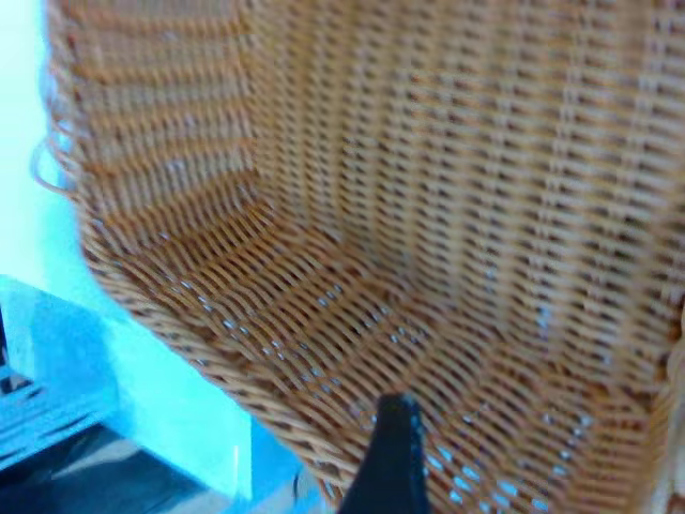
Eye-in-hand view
The range from the camera to the surface at (24, 105) is 54.7 centimetres.
From the viewpoint of this photo, the surface at (57, 259) is 57.8 centimetres away.
The surface at (57, 259) and the surface at (24, 105) sit about 13.3 centimetres from each other.
